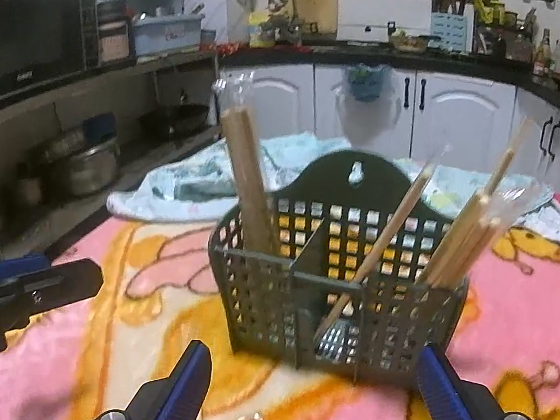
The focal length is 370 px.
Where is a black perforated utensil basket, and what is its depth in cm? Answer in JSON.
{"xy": [332, 214], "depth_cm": 29.1}
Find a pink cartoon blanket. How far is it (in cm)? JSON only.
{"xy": [559, 334], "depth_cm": 30.3}
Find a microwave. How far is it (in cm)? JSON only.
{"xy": [51, 51], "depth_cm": 63.2}
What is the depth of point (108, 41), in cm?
83.2
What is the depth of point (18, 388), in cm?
25.1
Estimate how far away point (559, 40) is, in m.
1.278
